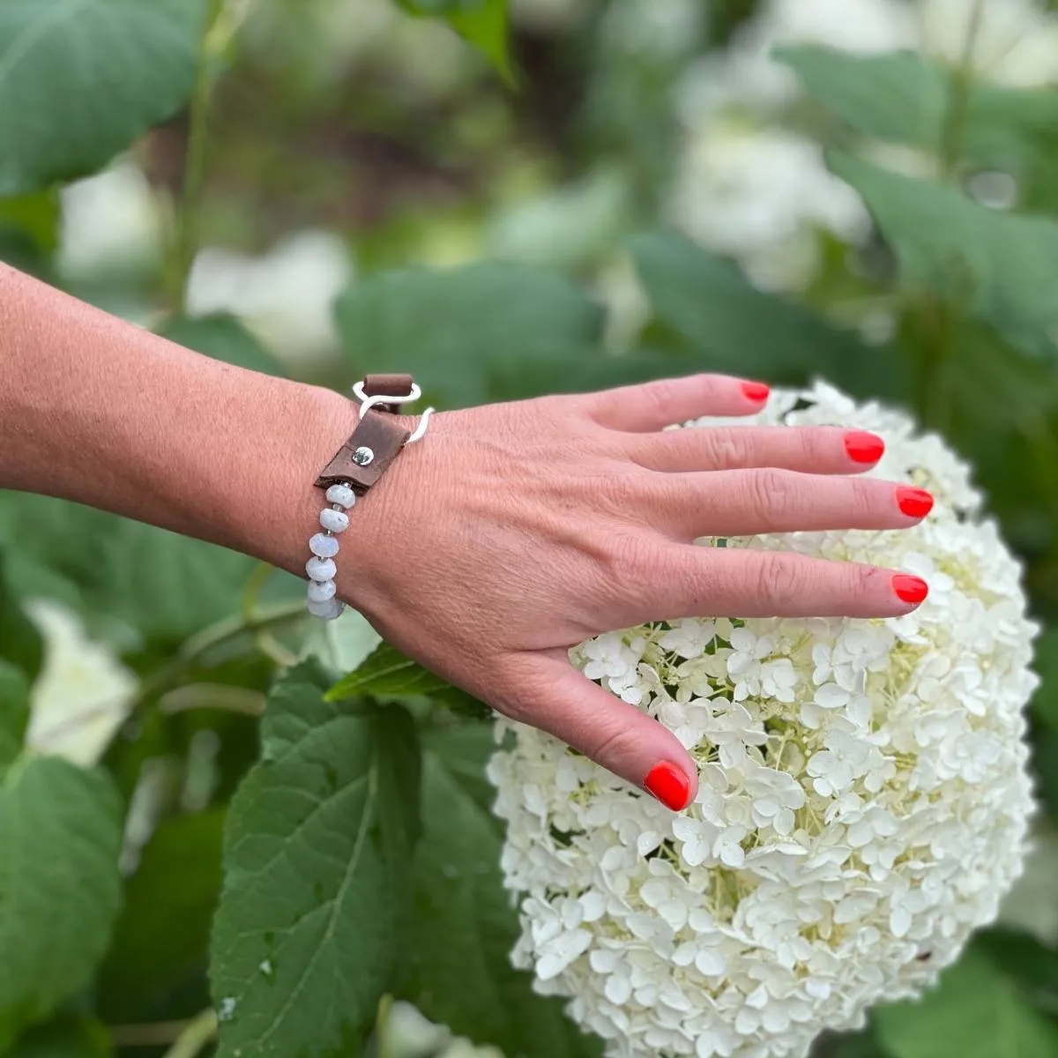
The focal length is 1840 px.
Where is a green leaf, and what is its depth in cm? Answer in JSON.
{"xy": [752, 324], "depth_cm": 77.5}
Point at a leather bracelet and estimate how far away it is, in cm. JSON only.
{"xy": [358, 476], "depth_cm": 50.4}
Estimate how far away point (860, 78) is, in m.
0.814
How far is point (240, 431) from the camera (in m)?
0.510
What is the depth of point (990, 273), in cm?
67.4
